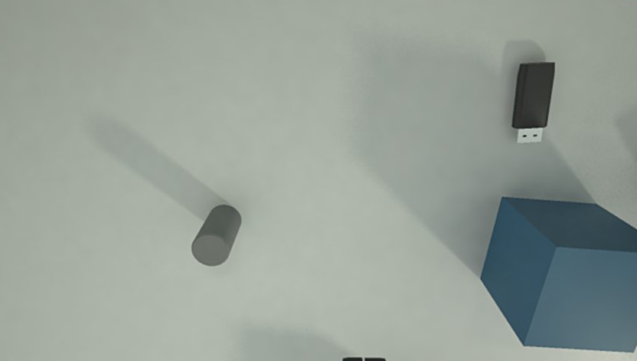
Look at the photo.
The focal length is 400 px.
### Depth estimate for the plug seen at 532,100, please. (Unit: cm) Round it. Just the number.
22

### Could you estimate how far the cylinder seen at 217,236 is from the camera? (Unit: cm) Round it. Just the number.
22

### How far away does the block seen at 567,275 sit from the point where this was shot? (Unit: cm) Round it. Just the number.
20

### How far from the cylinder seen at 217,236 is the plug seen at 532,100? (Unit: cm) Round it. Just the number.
19

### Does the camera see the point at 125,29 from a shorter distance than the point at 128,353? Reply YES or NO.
YES.

